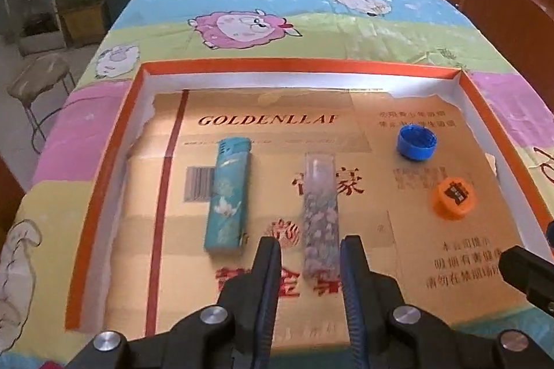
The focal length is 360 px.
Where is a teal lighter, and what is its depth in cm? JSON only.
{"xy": [229, 193], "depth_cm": 21.4}
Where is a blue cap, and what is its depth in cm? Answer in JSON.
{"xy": [416, 141], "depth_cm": 26.6}
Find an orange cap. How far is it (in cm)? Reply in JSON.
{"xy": [455, 196], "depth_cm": 23.2}
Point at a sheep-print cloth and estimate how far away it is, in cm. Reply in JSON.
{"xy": [258, 29], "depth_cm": 40.3}
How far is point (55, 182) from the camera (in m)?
0.213
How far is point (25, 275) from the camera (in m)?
0.161
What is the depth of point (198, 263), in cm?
19.5
